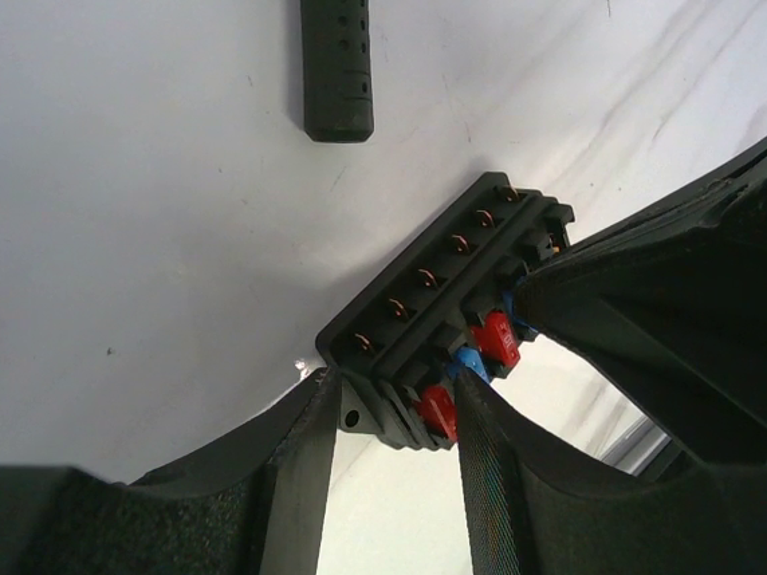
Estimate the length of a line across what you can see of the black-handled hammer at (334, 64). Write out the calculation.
True span ≈ 1.7 cm
Opposite edges: (303, 65), (368, 63)
Span in pixels = √((368 - 303)² + (65 - 63)²) = 65 px
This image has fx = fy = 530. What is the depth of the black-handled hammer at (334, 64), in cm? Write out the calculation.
Depth = focal length · true span / span in pixels = 530 · 1.7 / 65 = 13.9 cm
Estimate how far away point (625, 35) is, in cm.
24.2
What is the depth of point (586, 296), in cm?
13.6
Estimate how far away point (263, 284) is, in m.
0.141
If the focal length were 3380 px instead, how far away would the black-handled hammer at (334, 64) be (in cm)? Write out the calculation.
Depth = focal length · true span / span in pixels = 3380 · 1.7 / 65 = 88.4 cm
